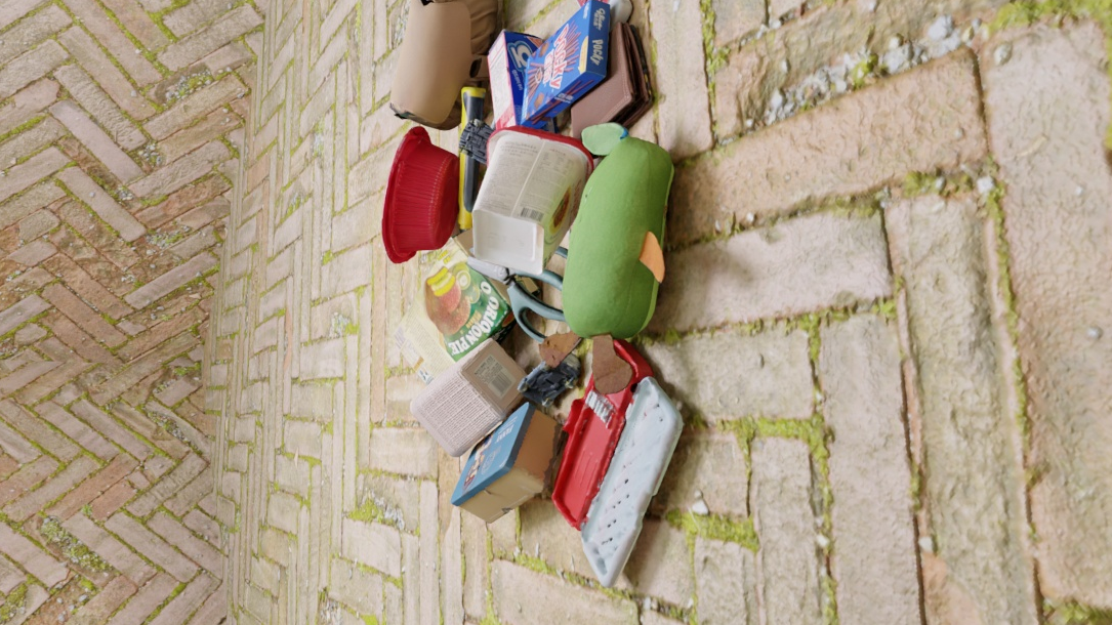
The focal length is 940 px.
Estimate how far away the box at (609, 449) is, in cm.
90.9
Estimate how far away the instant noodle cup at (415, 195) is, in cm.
129.7
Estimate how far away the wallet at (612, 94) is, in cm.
98.2
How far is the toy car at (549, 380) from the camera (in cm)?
103.4
